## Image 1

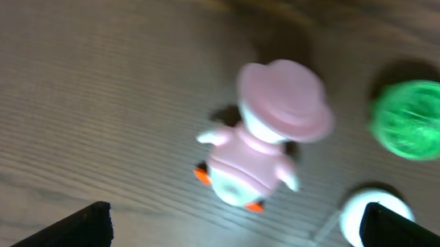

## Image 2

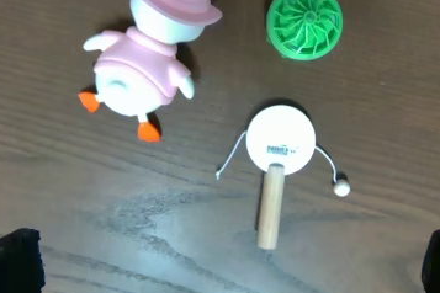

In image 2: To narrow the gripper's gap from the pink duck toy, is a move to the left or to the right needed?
left

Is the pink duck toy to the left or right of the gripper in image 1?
right

